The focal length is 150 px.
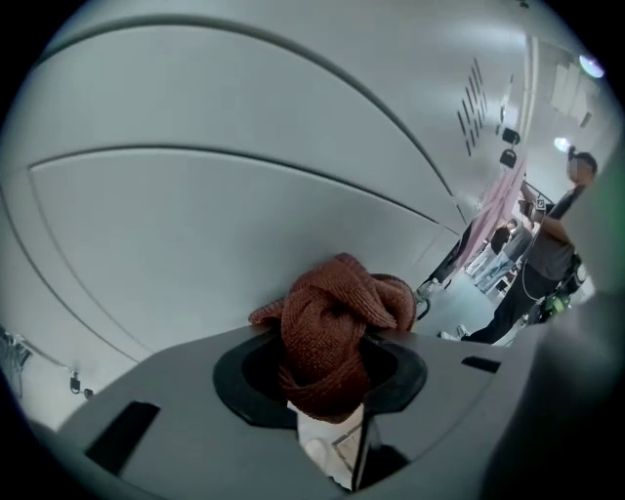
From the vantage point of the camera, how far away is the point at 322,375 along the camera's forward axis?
0.258ft

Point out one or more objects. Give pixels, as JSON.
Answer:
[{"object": "grey locker door", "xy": [244, 185]}, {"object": "cloth", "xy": [338, 313]}]

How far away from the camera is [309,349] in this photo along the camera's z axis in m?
0.081

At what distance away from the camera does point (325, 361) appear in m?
0.080

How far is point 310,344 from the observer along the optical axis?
80mm

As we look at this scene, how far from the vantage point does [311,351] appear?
80 mm

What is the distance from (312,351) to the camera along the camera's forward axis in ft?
0.264
